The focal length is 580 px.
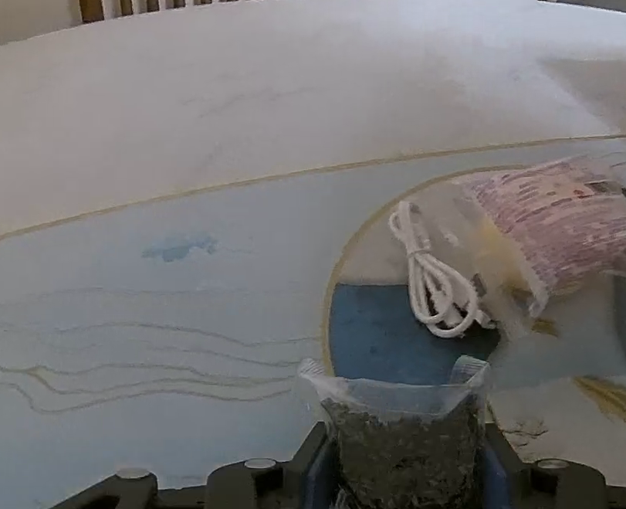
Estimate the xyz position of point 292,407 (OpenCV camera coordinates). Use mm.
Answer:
(-8, 54, 203)

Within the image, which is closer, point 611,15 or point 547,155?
point 547,155

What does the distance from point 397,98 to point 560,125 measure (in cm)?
11.3

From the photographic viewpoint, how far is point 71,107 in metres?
0.375

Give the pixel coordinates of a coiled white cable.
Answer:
(435, 279)

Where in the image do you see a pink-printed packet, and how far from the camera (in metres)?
(566, 225), 0.212 metres

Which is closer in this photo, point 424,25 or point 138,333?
point 138,333

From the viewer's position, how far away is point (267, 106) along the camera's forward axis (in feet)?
1.200

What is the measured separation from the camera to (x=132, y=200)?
11.56 inches

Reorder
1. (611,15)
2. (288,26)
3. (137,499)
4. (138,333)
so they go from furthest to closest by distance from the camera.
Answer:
(611,15), (288,26), (138,333), (137,499)

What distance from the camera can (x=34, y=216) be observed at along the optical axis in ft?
0.939

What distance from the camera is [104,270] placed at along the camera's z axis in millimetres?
255

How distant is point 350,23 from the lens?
1.584 ft

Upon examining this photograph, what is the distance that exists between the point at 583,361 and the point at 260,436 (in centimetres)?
13.3

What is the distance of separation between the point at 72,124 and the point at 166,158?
0.298 ft

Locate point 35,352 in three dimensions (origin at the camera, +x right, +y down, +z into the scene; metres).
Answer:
(-0.118, 0.038, 0.220)

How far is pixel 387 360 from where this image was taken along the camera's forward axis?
0.715 feet

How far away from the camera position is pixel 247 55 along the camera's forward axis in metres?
0.429

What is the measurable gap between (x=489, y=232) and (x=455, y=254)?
0.020 m
